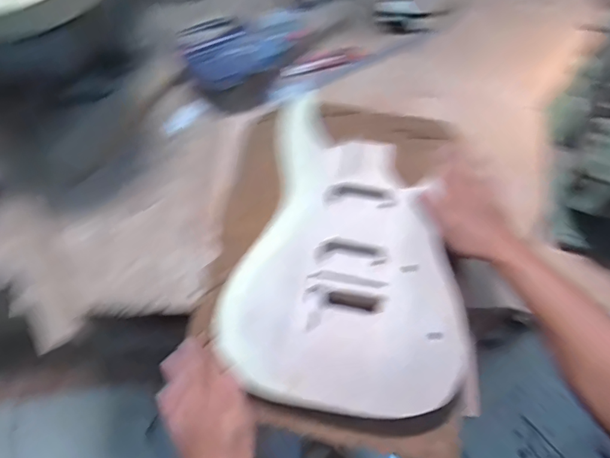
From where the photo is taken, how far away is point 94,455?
1264 mm

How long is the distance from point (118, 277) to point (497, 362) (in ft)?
3.464

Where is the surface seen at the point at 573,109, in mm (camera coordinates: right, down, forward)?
(462, -205, 814)

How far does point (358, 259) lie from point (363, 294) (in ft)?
0.154

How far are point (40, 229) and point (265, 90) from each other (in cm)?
45.9

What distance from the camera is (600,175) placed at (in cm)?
67.2

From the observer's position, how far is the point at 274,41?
91.8 cm

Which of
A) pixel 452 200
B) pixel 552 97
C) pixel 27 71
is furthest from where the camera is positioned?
pixel 552 97

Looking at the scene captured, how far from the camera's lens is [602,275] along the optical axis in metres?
0.777

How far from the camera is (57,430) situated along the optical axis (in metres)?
1.276

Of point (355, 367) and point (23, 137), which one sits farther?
point (23, 137)

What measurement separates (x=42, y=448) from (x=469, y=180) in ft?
4.240

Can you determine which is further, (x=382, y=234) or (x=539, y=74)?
(x=539, y=74)

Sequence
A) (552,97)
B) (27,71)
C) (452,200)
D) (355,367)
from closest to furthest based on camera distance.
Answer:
(355,367), (452,200), (27,71), (552,97)

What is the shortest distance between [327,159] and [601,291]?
0.522m

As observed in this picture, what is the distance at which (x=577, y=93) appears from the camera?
2.586 feet

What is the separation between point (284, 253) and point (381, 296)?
0.439ft

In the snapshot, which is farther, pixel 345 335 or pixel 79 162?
pixel 79 162

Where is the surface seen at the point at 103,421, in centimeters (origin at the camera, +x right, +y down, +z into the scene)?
(-54.0, 51.5, 127.3)

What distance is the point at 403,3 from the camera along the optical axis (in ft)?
3.335

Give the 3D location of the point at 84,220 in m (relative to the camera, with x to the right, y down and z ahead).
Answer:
(-0.358, -0.013, 0.768)

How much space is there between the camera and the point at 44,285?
0.729m

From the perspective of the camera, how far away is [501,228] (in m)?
0.596
